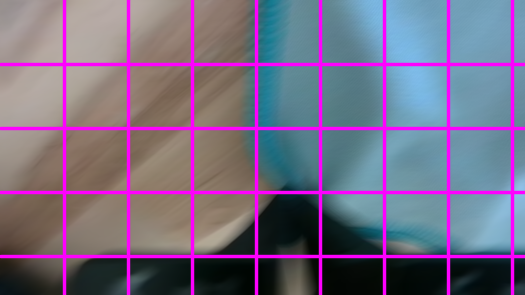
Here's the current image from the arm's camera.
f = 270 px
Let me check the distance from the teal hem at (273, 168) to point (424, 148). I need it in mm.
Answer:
Between the teal hem at (273, 168) and point (424, 148), the distance is 52 millimetres.
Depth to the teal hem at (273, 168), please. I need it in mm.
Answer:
Measured from the camera, the teal hem at (273, 168) is 98 millimetres away.
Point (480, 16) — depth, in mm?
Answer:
Along the camera's viewing axis, point (480, 16) is 75 millimetres out.
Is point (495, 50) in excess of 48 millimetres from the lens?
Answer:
Yes.
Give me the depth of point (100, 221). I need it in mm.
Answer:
Point (100, 221) has a depth from the camera of 123 millimetres.
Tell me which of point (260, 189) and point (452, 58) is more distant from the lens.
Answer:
Of point (260, 189) and point (452, 58), the more distant from the viewpoint is point (260, 189).
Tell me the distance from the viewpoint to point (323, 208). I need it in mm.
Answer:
The distance from the camera to point (323, 208) is 83 millimetres.
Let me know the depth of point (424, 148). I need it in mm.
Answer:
Point (424, 148) is at a depth of 92 millimetres.
